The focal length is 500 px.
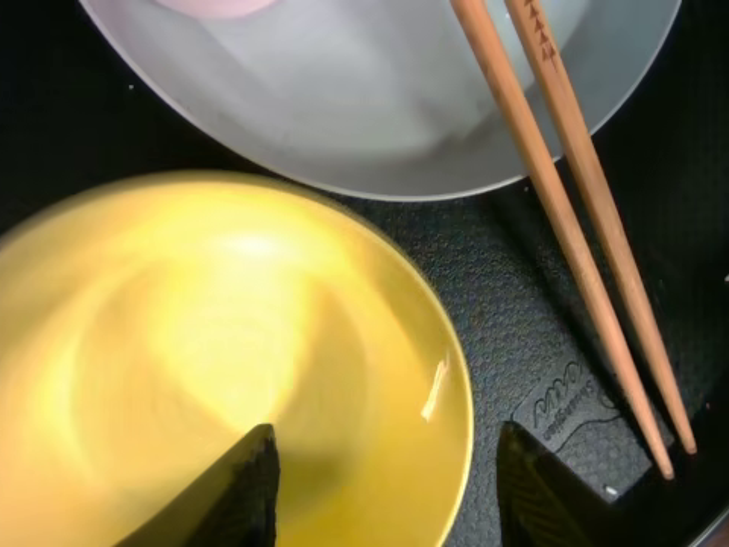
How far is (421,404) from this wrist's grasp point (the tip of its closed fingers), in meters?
0.043

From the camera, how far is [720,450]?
0.189 meters

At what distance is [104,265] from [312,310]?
5.8 centimetres

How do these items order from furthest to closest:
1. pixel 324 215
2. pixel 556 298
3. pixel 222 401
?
1. pixel 556 298
2. pixel 222 401
3. pixel 324 215

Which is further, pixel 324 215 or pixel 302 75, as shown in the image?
pixel 302 75

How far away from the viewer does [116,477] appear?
14.6 centimetres

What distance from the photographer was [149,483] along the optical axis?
150 millimetres

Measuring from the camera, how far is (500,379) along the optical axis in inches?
6.92

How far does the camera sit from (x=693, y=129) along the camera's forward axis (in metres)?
0.180

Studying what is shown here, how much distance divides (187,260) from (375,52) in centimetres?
8.5

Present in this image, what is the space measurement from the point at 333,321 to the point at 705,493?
0.163 meters

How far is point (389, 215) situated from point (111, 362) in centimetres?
9.3

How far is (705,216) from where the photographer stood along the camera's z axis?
0.185 metres

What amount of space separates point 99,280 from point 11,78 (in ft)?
0.201

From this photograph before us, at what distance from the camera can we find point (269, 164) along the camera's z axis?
0.428 ft

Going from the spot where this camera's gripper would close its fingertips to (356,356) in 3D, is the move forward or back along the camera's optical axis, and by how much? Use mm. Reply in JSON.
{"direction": "forward", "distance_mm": 60}

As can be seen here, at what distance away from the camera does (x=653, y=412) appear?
19.1cm

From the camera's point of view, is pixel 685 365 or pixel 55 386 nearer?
pixel 55 386

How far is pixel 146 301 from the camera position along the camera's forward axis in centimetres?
14.3

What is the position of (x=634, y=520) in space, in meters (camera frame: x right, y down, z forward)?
(0.108, 0.099, 0.189)

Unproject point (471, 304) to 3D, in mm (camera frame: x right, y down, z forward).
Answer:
(37, 11, 170)

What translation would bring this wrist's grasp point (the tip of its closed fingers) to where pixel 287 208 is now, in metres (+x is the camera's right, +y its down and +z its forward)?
(-0.021, -0.048, 0.018)

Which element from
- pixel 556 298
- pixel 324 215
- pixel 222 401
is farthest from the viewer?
pixel 556 298

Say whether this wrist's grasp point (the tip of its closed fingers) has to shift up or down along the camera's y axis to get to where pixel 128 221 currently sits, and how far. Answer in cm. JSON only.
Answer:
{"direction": "up", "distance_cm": 4.5}

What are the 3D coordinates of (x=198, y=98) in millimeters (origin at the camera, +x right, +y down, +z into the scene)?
(-43, -46, 131)

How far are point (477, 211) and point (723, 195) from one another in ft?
0.345
